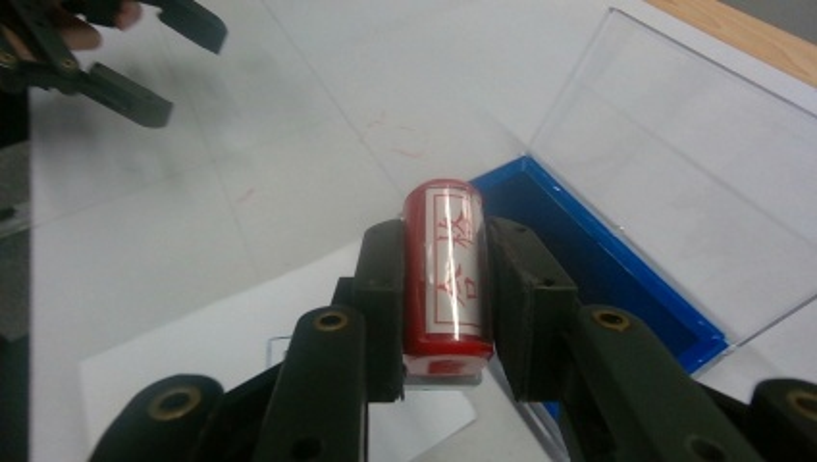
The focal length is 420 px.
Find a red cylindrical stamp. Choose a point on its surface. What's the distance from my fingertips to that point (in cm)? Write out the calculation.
Where the fingertips would meet: at (440, 254), depth ≈ 11.2 cm
Red cylindrical stamp: at (446, 335), depth ≈ 8.3 cm
Ahead = object depth − fingertip depth = 8.3 − 11.2 = -2.9 cm
Right of the fingertips ≈ -0.1 cm
Down from the fingertips ≈ 1.4 cm
Distance = √(ahead² + right² + down²) = √((-2.9)² + (-0.1)² + 1.4²) = 3.2 cm
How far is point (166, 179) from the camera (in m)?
0.260
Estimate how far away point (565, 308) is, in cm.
7.3
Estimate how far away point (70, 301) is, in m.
0.212
